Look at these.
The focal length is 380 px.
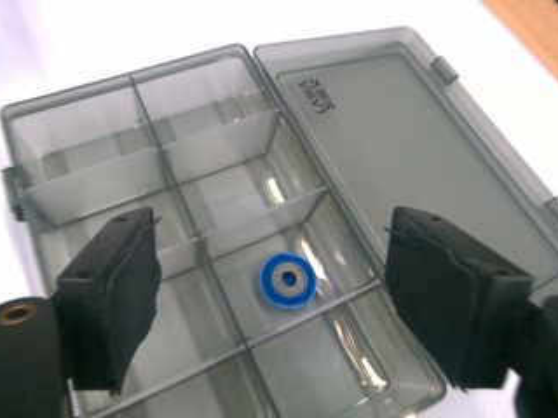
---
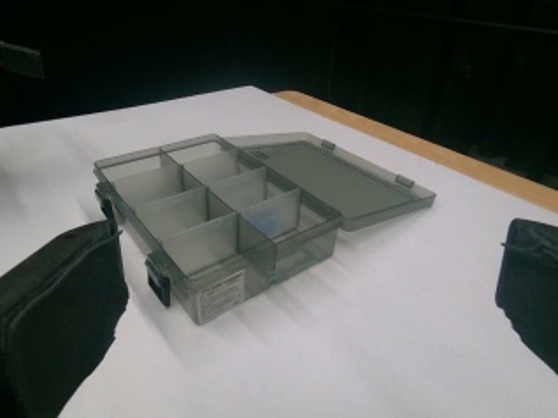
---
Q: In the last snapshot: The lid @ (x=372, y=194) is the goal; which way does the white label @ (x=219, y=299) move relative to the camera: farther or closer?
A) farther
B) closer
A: A)
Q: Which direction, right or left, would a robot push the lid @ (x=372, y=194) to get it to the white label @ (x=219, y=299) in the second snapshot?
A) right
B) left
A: B)
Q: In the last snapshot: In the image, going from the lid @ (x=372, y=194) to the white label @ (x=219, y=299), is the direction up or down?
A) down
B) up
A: A)
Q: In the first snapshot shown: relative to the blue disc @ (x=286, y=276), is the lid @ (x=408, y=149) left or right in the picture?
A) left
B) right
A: B)
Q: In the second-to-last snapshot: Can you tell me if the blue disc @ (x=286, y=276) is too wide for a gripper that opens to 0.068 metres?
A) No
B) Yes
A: A)
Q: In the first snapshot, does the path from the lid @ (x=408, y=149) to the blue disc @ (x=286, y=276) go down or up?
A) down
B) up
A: A)
